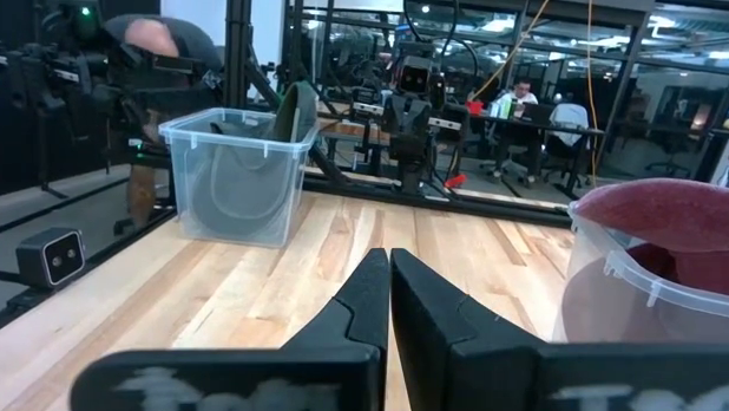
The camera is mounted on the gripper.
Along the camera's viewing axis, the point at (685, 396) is 0.036 metres out.
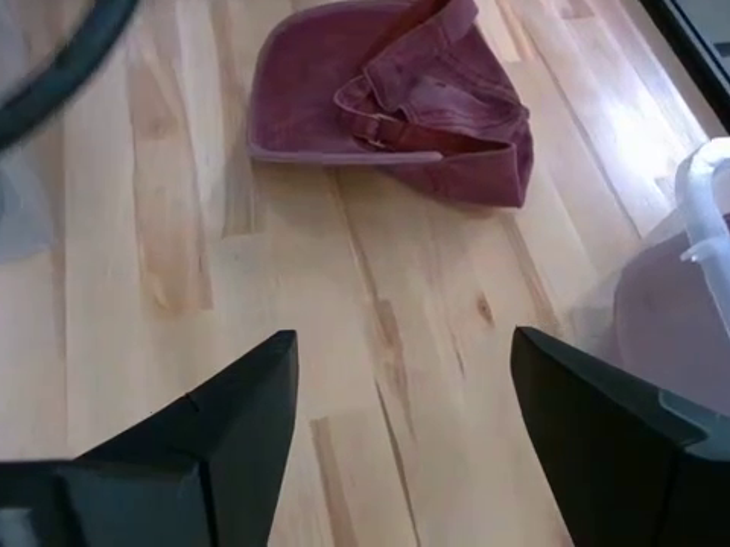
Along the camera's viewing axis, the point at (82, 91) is 0.367 metres out.
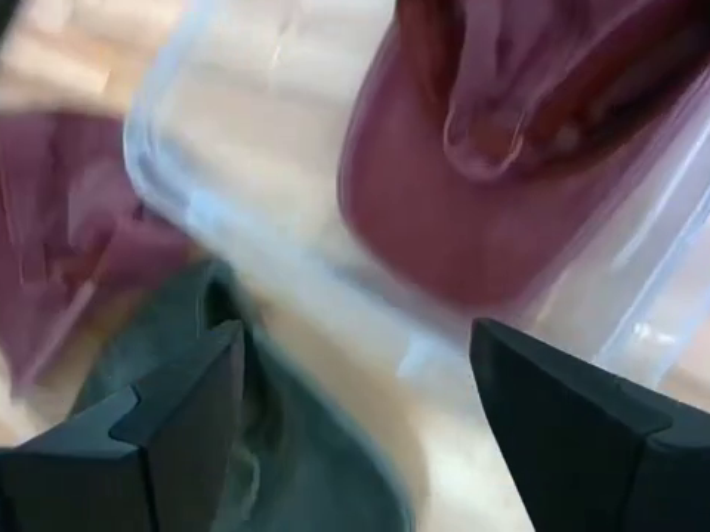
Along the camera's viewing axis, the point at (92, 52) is 0.392 metres out.
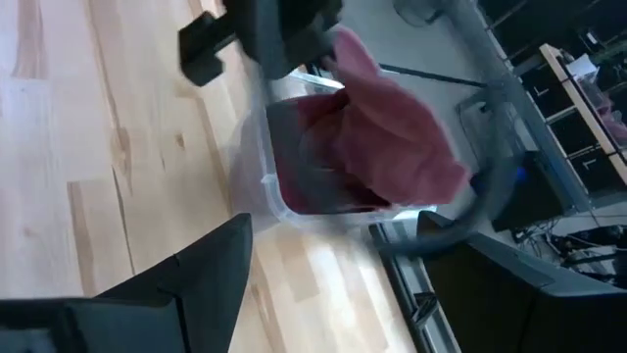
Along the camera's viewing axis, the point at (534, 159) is 2.170 metres out.
